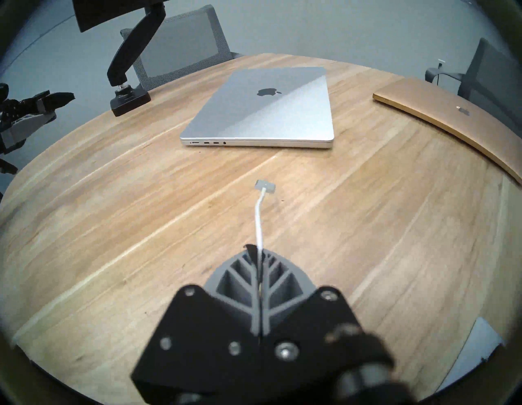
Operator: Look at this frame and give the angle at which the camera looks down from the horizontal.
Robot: Approximately 50°.
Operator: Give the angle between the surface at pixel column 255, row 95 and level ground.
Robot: Approximately 1°.
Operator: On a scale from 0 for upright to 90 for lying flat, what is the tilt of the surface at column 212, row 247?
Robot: Approximately 90°.
